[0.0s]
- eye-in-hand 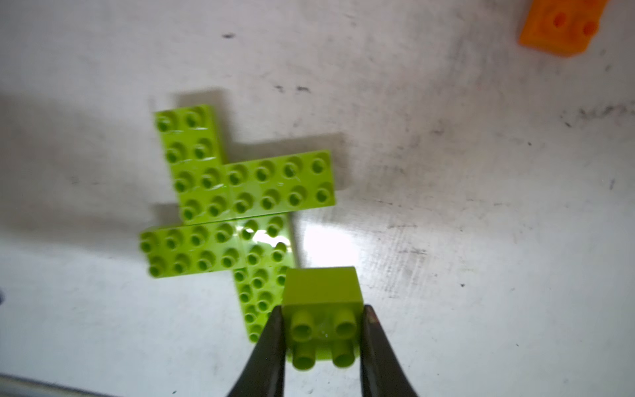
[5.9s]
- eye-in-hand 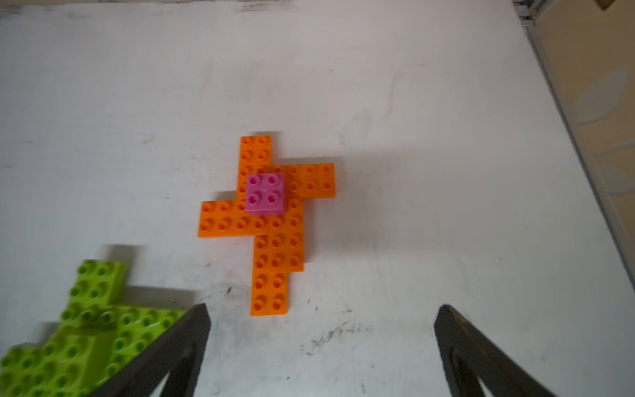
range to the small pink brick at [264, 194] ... 0.196 m
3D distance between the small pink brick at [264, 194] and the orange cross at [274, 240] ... 0.041 m
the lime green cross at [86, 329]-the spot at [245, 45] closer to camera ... the lime green cross at [86, 329]
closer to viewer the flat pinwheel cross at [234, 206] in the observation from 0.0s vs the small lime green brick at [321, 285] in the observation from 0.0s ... the small lime green brick
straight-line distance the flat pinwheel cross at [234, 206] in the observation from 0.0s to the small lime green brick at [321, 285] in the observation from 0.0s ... 0.072 m
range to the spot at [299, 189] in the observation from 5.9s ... 0.220 m
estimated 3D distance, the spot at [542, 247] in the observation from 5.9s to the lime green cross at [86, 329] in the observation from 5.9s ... 0.426 m
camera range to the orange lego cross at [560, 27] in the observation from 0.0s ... 0.119 m
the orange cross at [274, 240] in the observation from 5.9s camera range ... 0.203 m
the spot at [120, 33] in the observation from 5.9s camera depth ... 0.308 m
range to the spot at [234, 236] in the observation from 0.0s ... 0.141 m
